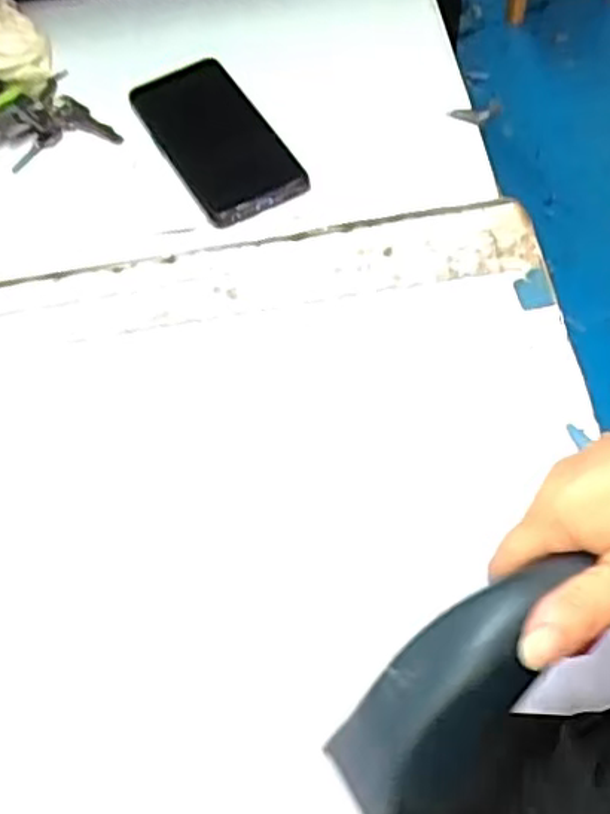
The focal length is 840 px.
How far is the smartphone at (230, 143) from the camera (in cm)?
61.1
